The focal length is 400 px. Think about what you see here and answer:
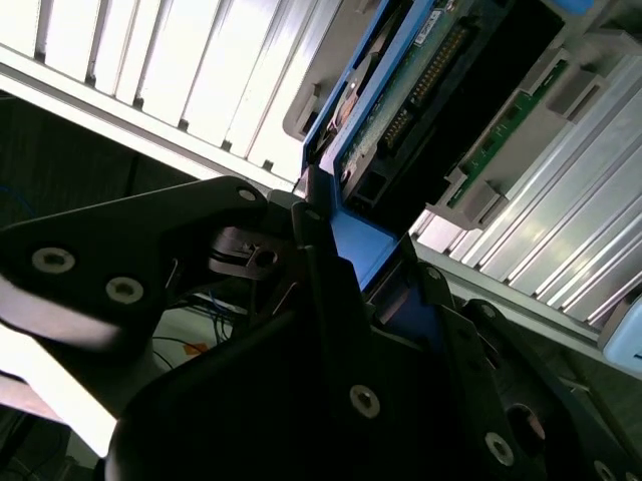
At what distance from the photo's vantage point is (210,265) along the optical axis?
0.340 ft

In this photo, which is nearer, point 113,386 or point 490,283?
point 113,386

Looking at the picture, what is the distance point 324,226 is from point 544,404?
70 mm

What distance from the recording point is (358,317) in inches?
3.24

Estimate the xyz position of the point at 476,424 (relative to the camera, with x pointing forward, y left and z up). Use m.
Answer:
(0.071, -0.028, -0.034)

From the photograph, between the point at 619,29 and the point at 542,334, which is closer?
the point at 619,29

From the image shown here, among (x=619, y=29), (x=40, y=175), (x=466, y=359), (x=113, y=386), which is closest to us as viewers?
(x=113, y=386)

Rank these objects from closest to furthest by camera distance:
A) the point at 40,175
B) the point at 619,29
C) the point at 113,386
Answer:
the point at 113,386 → the point at 619,29 → the point at 40,175

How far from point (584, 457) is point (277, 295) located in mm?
74

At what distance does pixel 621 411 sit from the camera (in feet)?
5.80

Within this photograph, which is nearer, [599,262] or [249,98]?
[249,98]

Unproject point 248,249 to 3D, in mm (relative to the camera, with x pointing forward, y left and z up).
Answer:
(107, 19, -3)

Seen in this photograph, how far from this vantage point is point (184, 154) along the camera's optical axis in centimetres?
35.4

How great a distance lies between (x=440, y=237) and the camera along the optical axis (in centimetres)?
39.3

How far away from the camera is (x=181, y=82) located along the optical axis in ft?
1.06

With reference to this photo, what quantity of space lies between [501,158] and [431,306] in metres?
0.28

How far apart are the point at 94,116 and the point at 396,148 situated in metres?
0.31

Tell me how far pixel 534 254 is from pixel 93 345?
42.2 cm

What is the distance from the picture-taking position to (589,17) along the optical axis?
285mm

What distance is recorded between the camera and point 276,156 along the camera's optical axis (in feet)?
1.16

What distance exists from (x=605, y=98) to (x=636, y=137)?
50 mm

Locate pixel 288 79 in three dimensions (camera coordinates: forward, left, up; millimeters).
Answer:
(320, 25, 128)

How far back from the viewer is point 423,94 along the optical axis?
0.11m
